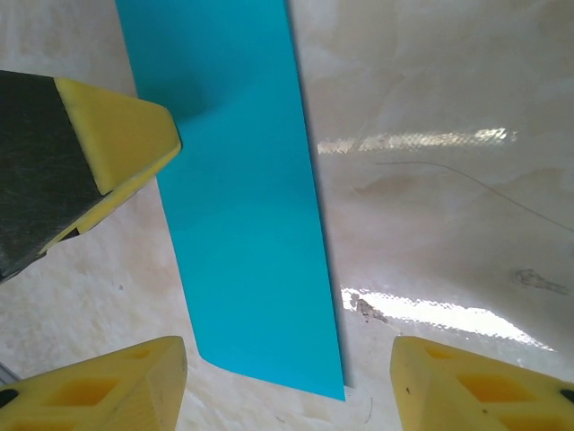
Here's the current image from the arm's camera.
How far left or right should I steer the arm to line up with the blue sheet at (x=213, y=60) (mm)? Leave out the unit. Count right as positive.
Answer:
-31
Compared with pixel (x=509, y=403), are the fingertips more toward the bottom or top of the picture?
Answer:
Top.
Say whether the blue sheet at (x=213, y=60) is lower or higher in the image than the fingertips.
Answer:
Higher.
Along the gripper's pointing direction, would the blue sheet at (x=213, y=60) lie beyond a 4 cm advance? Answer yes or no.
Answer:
Yes.
